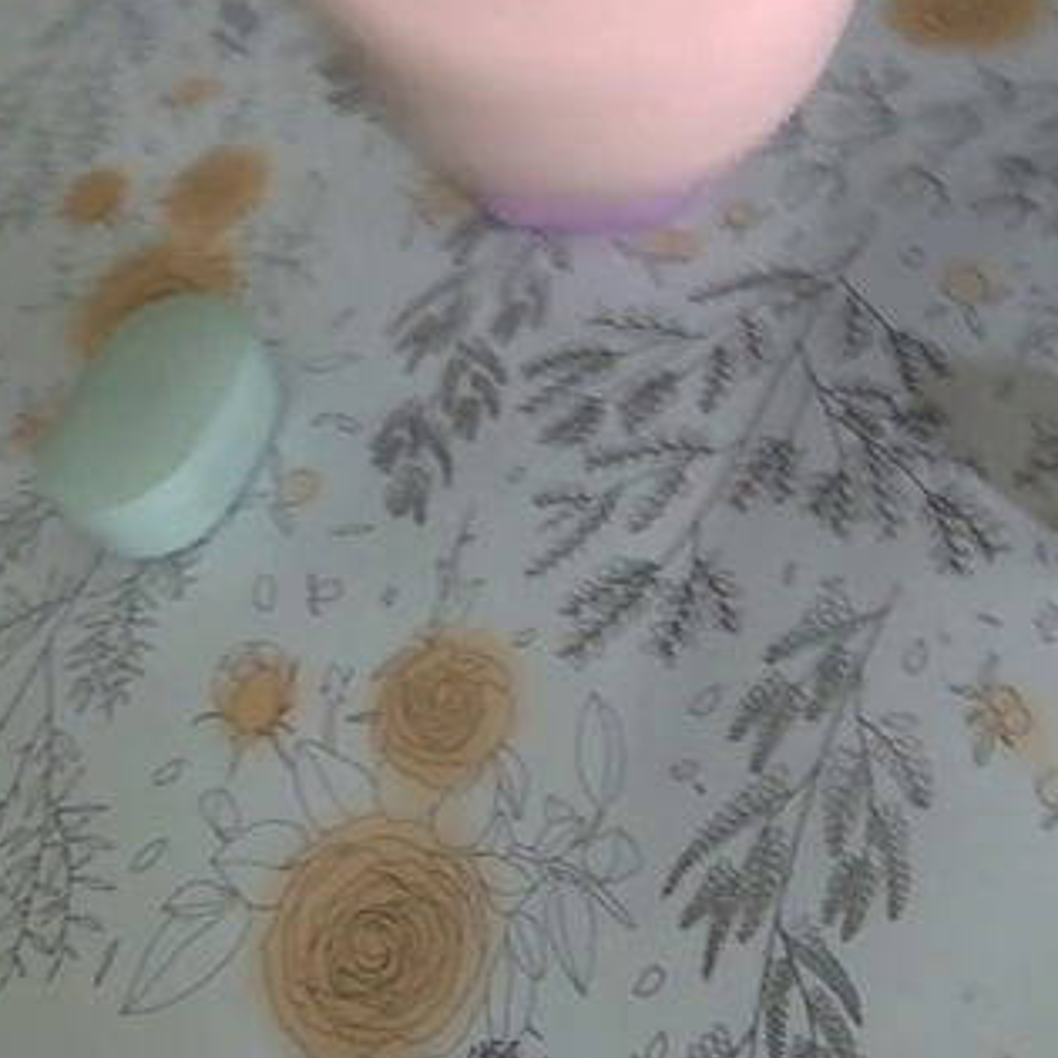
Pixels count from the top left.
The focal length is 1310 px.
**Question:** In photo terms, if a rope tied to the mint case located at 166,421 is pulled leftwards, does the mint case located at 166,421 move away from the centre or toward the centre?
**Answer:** away from the centre

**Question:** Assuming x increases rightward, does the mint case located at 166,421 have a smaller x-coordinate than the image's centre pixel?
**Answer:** yes

